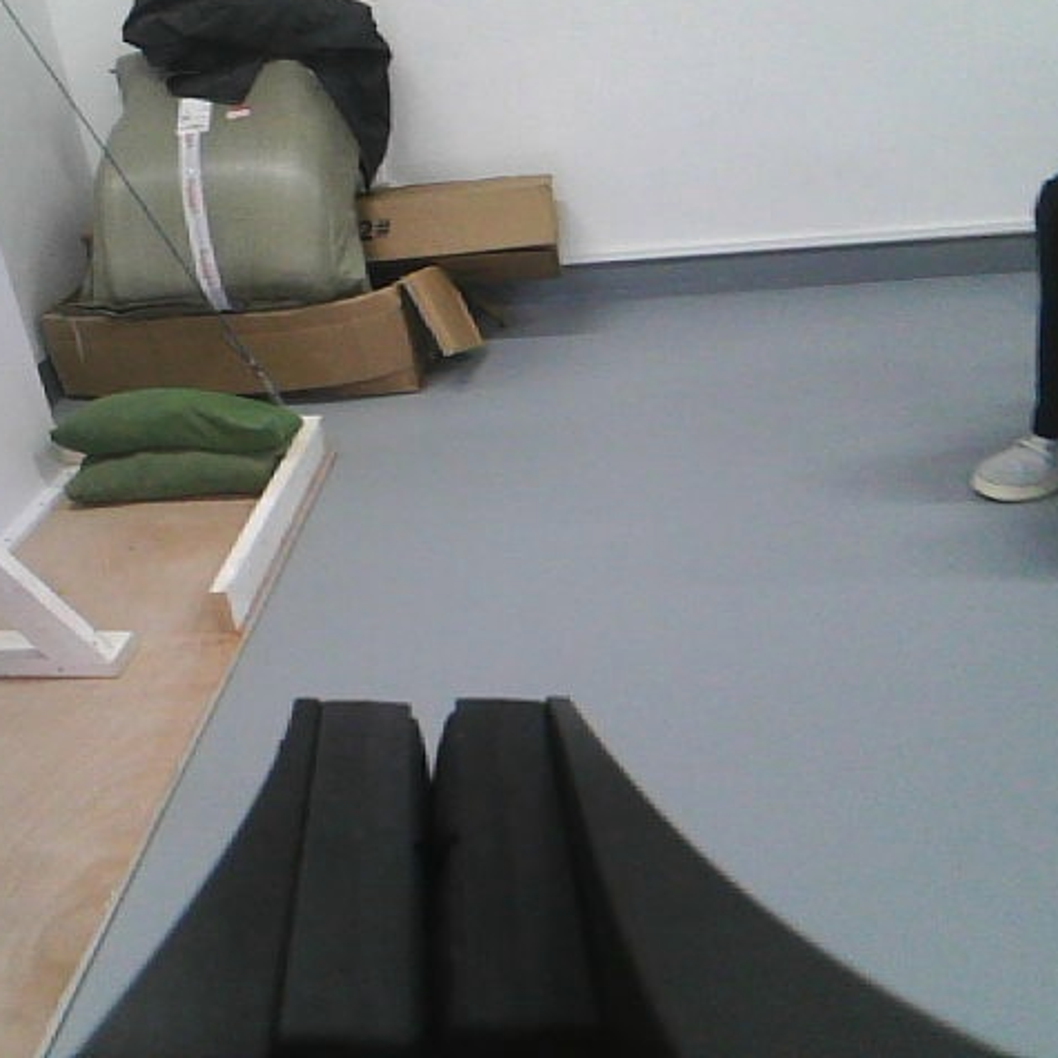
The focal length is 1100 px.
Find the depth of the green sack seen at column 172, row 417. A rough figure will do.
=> 2.1 m.
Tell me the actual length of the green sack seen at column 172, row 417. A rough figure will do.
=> 0.5 m.
